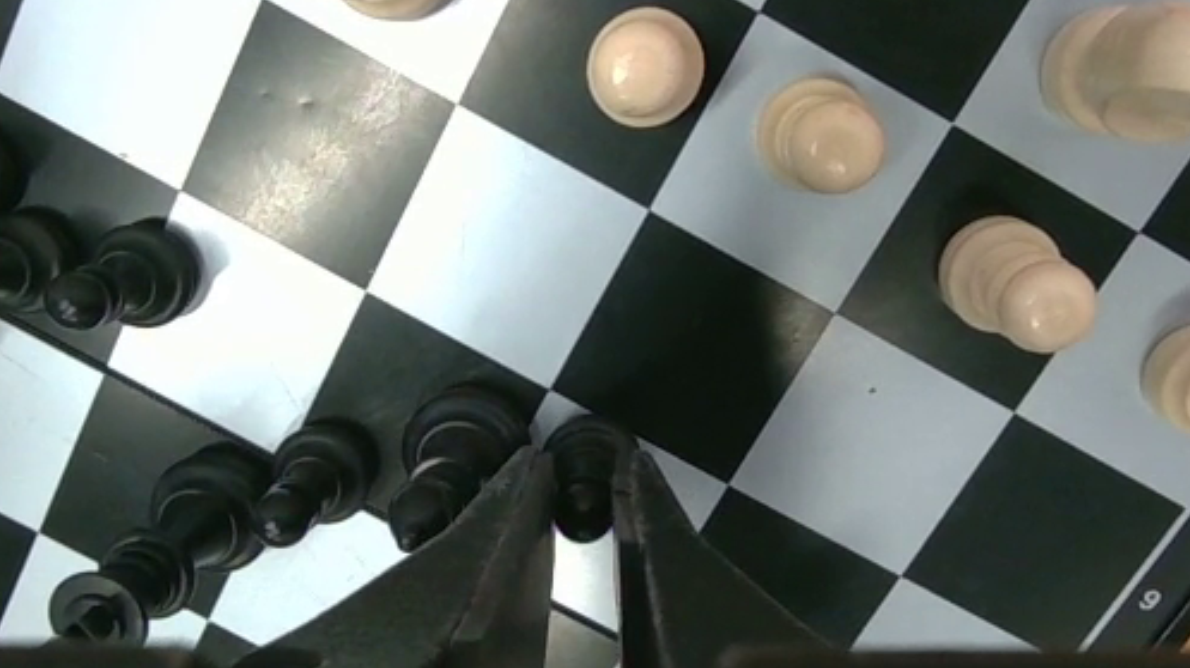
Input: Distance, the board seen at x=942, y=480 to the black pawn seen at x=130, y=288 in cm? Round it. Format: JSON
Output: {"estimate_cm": 12}
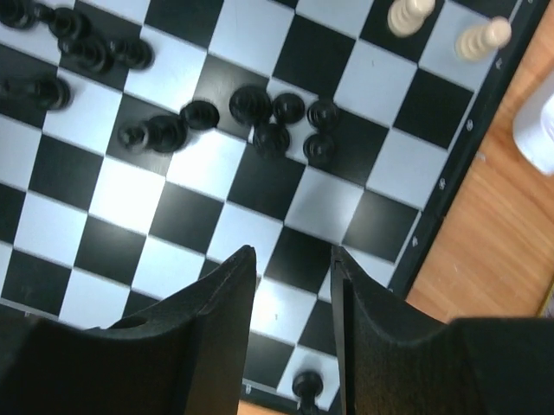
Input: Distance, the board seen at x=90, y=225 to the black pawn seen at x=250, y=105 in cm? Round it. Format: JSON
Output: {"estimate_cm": 10}
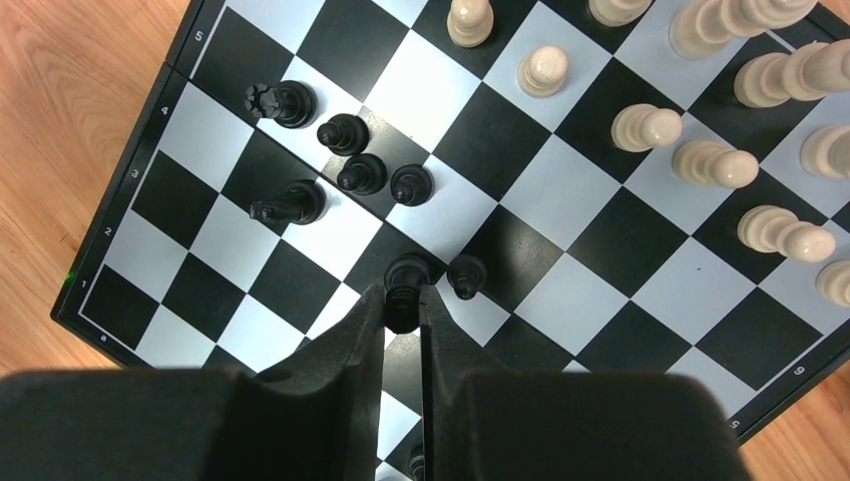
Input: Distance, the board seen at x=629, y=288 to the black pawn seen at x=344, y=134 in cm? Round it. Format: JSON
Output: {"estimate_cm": 12}
